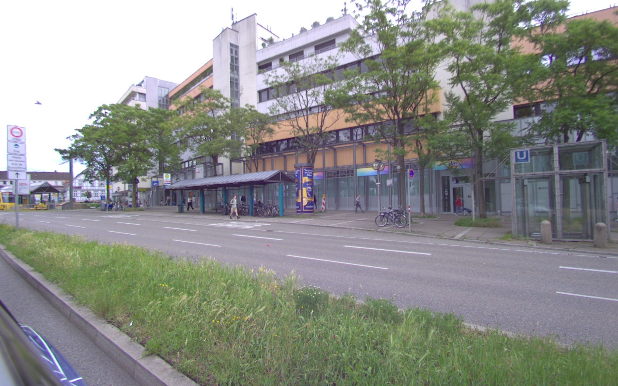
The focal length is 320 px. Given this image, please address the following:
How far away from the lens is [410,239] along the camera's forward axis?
1373 centimetres

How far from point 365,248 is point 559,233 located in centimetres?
908

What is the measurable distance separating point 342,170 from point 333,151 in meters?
4.03

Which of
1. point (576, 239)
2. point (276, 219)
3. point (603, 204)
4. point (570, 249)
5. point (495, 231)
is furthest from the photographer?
point (276, 219)

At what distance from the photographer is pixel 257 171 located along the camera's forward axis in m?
33.0

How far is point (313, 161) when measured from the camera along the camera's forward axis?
96.6ft

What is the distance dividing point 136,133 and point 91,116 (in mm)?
4750

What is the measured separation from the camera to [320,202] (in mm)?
34785

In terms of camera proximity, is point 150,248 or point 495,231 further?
point 495,231

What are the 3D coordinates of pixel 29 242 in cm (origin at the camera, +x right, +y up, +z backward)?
(-721, -129, -841)

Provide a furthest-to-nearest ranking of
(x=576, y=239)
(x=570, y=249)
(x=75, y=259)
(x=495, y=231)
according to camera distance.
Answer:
1. (x=495, y=231)
2. (x=576, y=239)
3. (x=570, y=249)
4. (x=75, y=259)

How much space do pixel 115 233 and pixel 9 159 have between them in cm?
515

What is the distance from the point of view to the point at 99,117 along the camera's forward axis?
126 ft

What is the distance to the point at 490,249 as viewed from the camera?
10.8 m

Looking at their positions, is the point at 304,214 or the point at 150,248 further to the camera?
the point at 304,214

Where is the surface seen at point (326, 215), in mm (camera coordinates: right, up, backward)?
(1932, -1944, -27956)

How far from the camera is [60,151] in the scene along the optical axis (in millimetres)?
39967

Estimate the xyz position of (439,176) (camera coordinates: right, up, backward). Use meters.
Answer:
(11.76, 1.28, -27.83)

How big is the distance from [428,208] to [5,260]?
2746 centimetres

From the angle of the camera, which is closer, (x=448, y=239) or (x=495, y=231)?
(x=448, y=239)

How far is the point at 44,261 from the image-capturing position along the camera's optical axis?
643 cm

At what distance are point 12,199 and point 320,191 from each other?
2357 inches

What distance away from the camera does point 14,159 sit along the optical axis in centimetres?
1197
